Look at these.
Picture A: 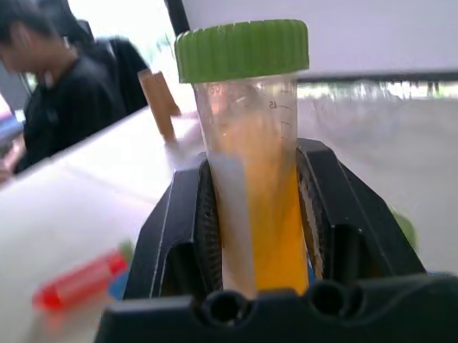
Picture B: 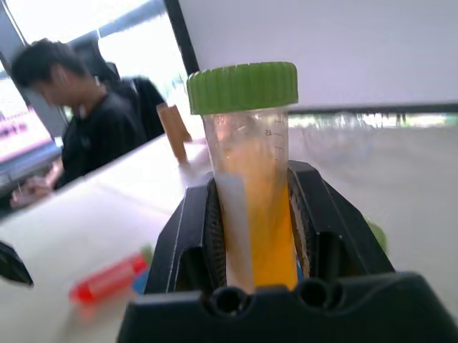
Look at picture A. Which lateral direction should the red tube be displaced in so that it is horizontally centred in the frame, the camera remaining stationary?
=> right
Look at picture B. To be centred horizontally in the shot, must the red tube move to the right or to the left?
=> right
